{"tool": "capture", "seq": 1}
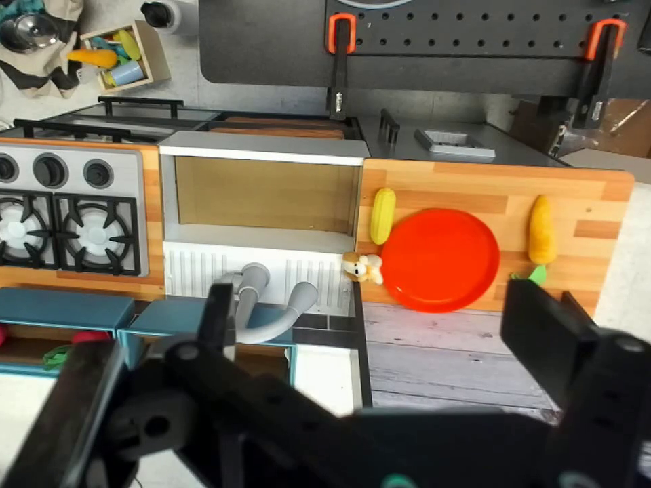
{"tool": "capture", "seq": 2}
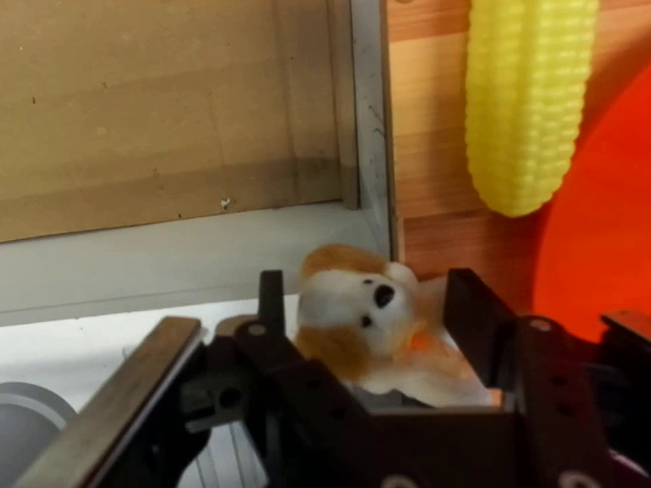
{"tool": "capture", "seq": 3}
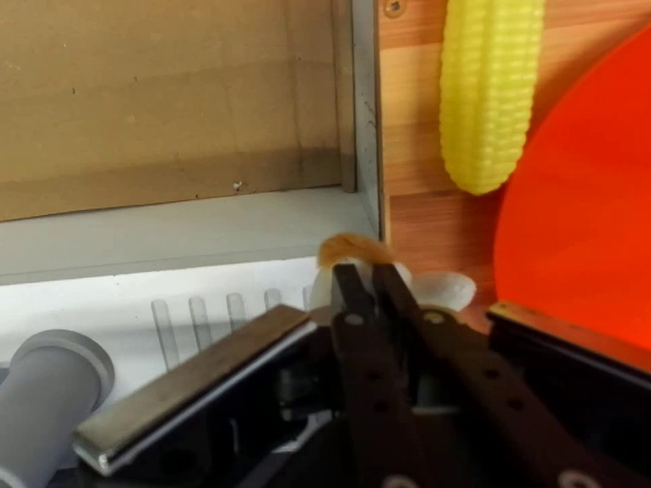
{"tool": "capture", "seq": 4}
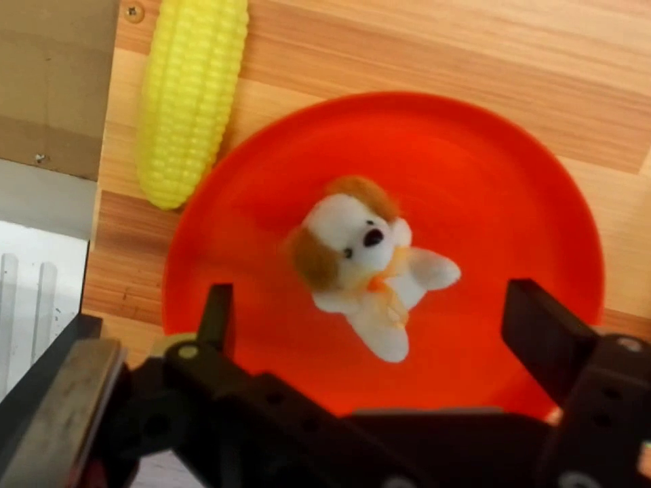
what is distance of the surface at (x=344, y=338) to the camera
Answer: 22.7cm
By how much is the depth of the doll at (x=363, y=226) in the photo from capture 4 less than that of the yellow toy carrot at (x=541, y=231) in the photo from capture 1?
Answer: 56.1cm
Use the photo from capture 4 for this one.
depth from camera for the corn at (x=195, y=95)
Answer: 17.5cm
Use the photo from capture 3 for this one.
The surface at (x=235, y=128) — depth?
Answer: 30.1cm
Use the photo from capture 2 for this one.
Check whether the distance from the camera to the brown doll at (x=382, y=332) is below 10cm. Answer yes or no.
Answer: no
